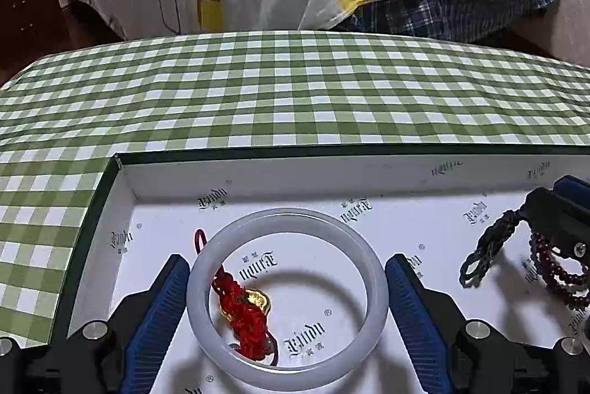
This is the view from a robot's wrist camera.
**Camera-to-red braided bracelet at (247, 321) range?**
About 13.2 cm.

